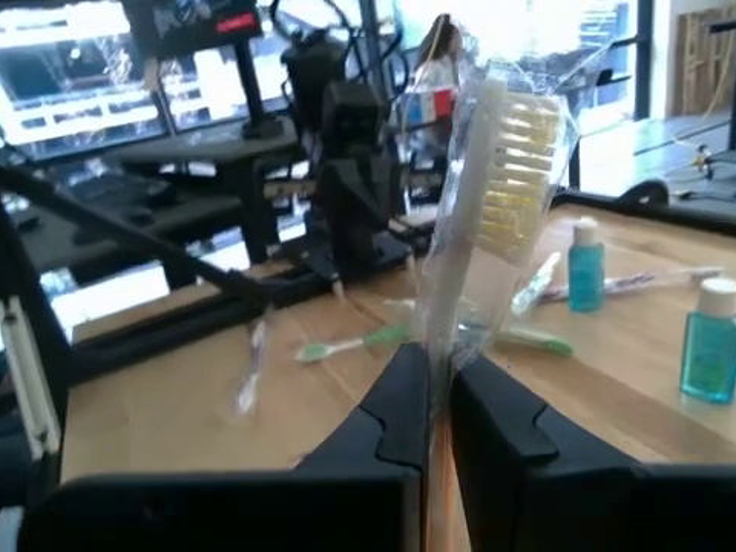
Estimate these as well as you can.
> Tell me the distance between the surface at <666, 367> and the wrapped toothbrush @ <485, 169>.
0.375 metres
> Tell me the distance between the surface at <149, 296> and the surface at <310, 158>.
0.378 metres
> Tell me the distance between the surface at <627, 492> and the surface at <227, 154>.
0.965 metres
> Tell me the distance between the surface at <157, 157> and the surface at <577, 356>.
0.939 metres
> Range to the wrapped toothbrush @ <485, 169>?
0.088 metres
